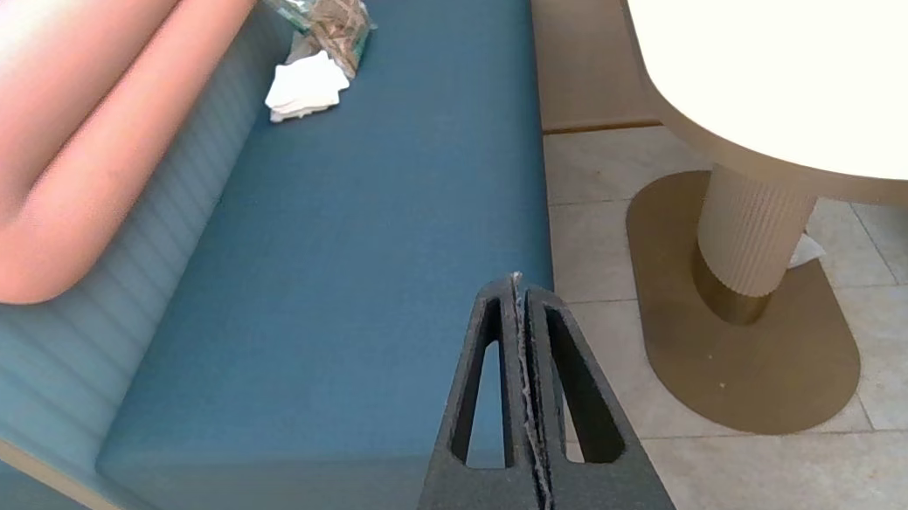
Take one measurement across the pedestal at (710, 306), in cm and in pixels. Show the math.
Physical size ~ 41.8 cm
Edges: (640, 317), (830, 288)
Apparent size = sqrt((830 - 640)**2 + (317 - 288)**2) = 192 px
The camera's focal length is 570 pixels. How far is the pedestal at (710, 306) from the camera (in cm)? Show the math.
Distance = focal length * physical size / apparent size = 570 * 41.8 / 192 = 124.1 cm
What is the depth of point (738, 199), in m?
0.946
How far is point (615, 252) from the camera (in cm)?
139.5
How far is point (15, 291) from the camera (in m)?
0.548
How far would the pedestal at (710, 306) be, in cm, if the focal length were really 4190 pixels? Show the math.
Distance = focal length * physical size / apparent size = 4190 * 41.8 / 192 = 912.2 cm
